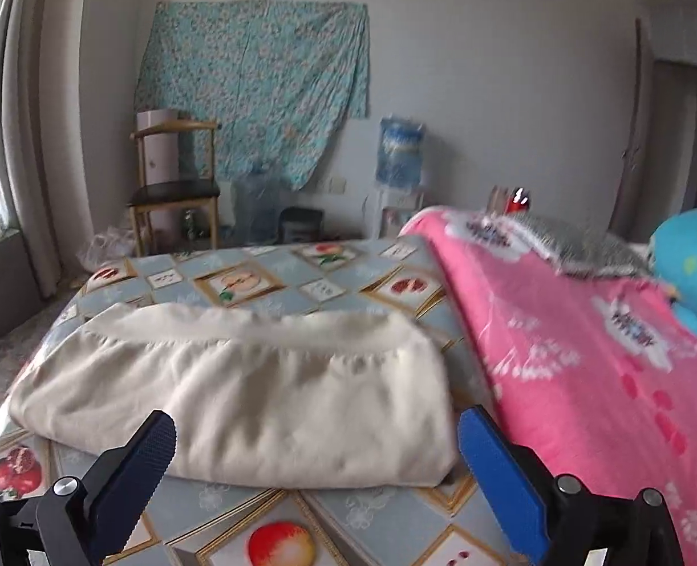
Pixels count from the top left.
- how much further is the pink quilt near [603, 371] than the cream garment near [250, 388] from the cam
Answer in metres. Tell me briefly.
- Just about 0.092 metres.
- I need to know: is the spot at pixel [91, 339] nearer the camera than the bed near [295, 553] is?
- no
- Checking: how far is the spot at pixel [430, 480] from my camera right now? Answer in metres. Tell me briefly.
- About 0.267 metres from the camera.
